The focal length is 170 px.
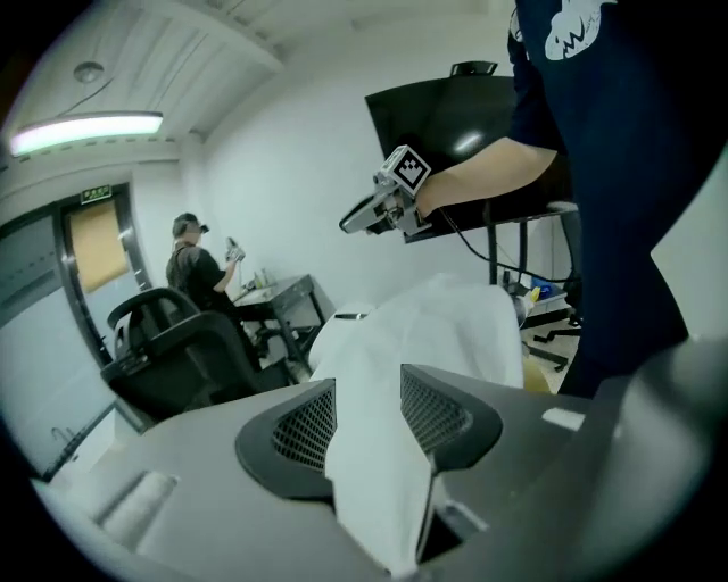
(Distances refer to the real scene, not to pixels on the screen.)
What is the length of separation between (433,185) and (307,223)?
48.08 inches

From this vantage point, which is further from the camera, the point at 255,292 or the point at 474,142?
the point at 255,292

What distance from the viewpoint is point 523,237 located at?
2.463ft

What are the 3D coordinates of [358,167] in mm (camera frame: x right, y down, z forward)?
(-52, -823, 1055)

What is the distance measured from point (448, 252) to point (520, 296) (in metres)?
0.557

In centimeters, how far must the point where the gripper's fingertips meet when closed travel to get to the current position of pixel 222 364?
52.7

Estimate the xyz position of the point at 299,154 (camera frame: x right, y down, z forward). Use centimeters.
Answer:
(-51.8, -102.8, 109.3)

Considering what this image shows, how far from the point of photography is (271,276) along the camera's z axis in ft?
5.321

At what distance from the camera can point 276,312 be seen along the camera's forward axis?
1.078 m

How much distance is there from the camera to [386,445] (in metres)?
0.162

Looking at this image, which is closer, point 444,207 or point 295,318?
point 444,207

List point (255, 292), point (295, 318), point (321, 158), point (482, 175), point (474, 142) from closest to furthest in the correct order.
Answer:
point (482, 175) → point (474, 142) → point (321, 158) → point (255, 292) → point (295, 318)

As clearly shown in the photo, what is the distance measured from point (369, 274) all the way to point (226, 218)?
65.58 inches

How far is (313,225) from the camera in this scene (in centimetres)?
130.4

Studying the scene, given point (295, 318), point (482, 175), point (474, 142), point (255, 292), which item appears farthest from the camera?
point (295, 318)

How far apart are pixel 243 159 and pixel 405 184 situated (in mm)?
1838

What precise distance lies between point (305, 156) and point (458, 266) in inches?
56.19

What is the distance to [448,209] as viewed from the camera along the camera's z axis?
2.188ft

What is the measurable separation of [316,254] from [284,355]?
2.935 feet

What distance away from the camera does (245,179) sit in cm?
127.2

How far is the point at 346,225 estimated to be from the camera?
30.6cm

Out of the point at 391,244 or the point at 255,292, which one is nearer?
the point at 391,244

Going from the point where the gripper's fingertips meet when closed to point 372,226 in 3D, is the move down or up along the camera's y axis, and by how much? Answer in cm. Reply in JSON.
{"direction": "up", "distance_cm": 18.6}

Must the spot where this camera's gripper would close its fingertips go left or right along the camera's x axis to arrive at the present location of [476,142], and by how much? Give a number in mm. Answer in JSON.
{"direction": "right", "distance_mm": 448}

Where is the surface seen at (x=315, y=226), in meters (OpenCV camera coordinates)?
(-0.404, -0.473, 1.302)

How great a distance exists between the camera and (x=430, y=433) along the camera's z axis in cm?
7.3

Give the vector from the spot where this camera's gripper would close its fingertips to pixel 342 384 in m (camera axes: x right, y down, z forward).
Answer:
(-0.046, 0.107, 0.144)
